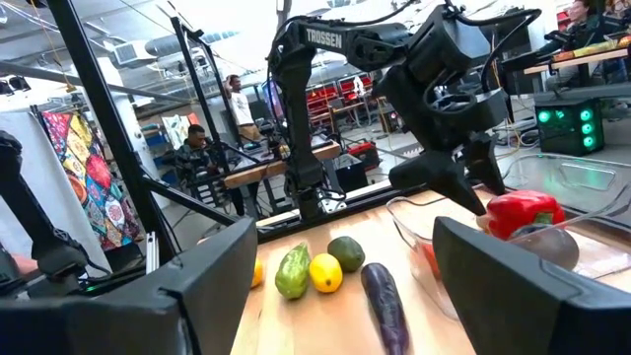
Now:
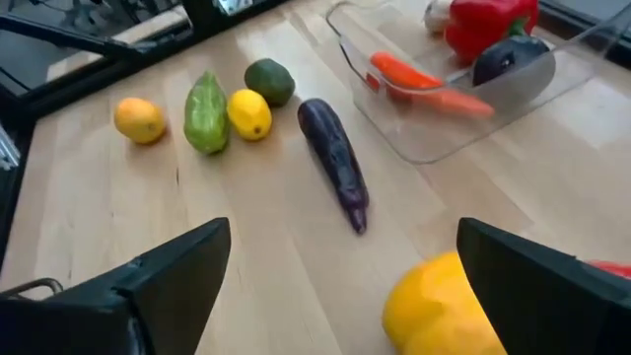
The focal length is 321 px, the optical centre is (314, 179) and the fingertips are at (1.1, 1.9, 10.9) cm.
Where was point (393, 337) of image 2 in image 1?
out of view
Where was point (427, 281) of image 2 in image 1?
out of view
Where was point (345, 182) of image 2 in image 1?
[388, 321]
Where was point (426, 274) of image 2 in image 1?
out of view
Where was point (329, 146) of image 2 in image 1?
[380, 293]
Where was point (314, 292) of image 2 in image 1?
out of view
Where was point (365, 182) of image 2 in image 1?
[409, 329]
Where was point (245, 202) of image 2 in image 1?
[306, 337]
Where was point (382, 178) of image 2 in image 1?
[426, 330]
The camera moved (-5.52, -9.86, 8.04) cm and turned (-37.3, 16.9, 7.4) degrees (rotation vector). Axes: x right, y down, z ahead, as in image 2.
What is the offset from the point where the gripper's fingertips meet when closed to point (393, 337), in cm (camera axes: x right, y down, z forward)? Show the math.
Match in image 1: out of view, so can't triangulate
Estimated depth ≈ 19.9 cm
Right of the camera = (x - centre x) * depth / focal length = (393 - 314) * 19.9 / 321 = 4.9 cm
Down from the camera = (y - centre y) * depth / focal length = (337 - 179) * 19.9 / 321 = 9.8 cm
From the fingertips = (right, down, depth) - fingertips = (4.9, 9.8, 19.9) - (1.1, 1.9, 10.9) = (3.8, 7.9, 9.0) cm
Between the fingers? no
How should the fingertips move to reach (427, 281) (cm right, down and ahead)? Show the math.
Match in image 1: out of view, so can't triangulate
Estimated depth ≈ 19.7 cm
Right of the camera = (x - centre x) * depth / focal length = (427 - 314) * 19.7 / 321 = 6.9 cm
Down from the camera = (y - centre y) * depth / focal length = (281 - 179) * 19.7 / 321 = 6.3 cm
From the fingertips = (right, down, depth) - fingertips = (6.9, 6.3, 19.7) - (1.1, 1.9, 10.9) = (5.8, 4.4, 8.8) cm
Between the fingers? no
